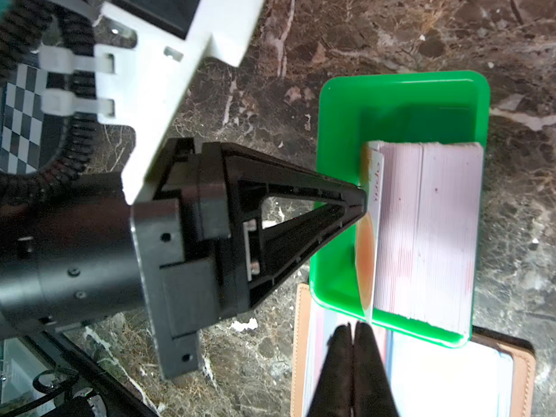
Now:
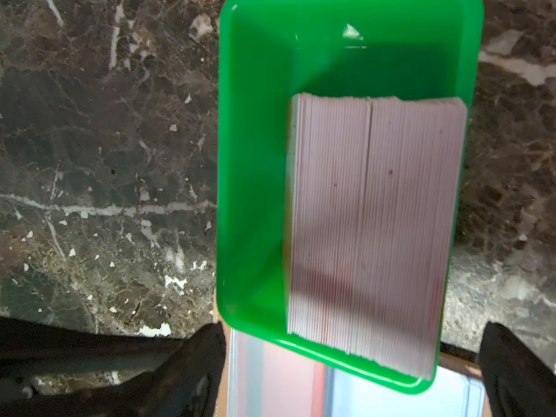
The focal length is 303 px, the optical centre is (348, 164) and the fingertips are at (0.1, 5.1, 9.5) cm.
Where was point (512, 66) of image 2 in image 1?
[518, 118]
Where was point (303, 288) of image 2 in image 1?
[377, 271]
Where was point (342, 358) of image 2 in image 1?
[403, 323]
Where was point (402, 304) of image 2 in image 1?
[447, 280]
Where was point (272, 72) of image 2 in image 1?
[352, 126]
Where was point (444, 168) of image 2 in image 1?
[470, 187]
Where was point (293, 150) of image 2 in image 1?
[369, 177]
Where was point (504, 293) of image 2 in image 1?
[523, 284]
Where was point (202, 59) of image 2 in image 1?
[292, 117]
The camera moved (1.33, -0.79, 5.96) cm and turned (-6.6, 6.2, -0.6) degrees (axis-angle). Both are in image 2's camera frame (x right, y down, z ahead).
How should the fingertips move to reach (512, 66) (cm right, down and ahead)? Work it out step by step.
In image 1: (518, 118)
Lens distortion: small
Corrected for the turn = (518, 118) rotated by (6.6, -6.2, 0.6) degrees = (481, 86)
Disparity in x = 481 − 512 = -31 px
Pixels from centre = 481 − 348 = 133 px
Depth = (focal length × move right − pixels from centre × move ahead) ÷ disparity = (303 × 1.33 − 133 × 5.96) ÷ (-31) = (402.99 − 792.68) ÷ (-31) = -389.69 ÷ (-31) = 12.6 cm
Right of the camera ≈ 6.8 cm
Down from the camera ≈ -3.8 cm
From the fingertips = (right, down, depth) − fingertips = (6.8, -3.8, 12.6) − (0.1, 5.1, 9.5) = (6.7, -8.9, 3.1) cm
Between the fingers? no
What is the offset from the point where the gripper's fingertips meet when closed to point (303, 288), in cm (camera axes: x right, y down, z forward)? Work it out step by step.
In image 1: (377, 271)
Lens distortion: small
Corrected for the turn = (377, 271) rotated by (6.6, -6.2, 0.6) degrees = (343, 233)
Disparity in y = 233 − 288 = -55 px
Pixels from centre = 233 − 164 = 69 px
Depth = (focal length × move down − pixels from centre × move ahead) ÷ disparity = (303 × (-0.79) − 69 × 5.96) ÷ (-55) = (-239.37 − 411.24) ÷ (-55) = -650.61 ÷ (-55) = 11.8 cm
Right of the camera ≈ -1.8 cm
Down from the camera ≈ 4.5 cm
From the fingertips = (right, down, depth) − fingertips = (-1.8, 4.5, 11.8) − (0.1, 5.1, 9.5) = (-1.9, -0.6, 2.3) cm
Between the fingers? no
